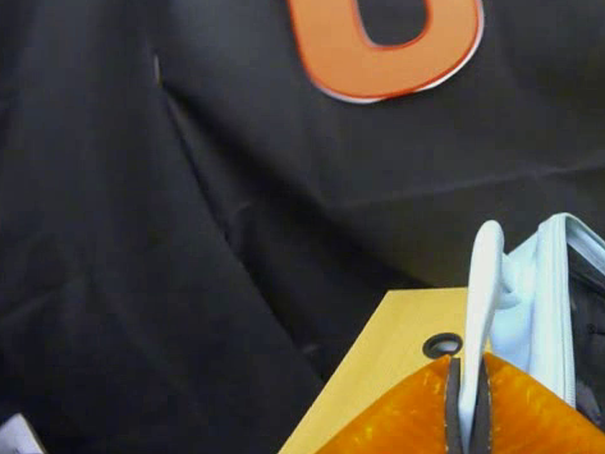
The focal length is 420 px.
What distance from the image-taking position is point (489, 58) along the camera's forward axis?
39.5 centimetres

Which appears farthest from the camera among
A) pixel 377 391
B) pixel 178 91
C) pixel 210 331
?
pixel 210 331

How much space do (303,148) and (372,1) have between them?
25.6 cm

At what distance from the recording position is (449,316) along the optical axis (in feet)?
1.794

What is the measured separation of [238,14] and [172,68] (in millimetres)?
161

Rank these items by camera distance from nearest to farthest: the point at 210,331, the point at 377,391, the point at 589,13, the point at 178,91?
1. the point at 589,13
2. the point at 377,391
3. the point at 178,91
4. the point at 210,331

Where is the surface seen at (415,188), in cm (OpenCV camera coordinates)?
(15.3, -5.9, 53.4)

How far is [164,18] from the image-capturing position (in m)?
0.574

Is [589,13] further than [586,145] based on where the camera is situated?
No

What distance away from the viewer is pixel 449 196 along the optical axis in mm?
513

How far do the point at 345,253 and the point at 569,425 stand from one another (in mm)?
586

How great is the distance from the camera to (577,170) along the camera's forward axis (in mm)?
397

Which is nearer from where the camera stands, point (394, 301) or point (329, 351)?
point (394, 301)

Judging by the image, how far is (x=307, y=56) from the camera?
0.519 m

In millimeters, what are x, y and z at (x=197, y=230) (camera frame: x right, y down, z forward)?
(-200, 12, 748)

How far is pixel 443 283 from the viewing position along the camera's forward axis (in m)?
0.604

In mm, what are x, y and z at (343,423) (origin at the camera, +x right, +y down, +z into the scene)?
(25, 271, 447)

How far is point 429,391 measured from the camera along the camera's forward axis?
11.2 cm

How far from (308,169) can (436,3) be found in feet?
1.060

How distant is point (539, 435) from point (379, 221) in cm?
52.4

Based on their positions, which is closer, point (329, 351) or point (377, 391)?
point (377, 391)

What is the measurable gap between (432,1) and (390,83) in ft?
0.429

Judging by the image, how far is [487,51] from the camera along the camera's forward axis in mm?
392
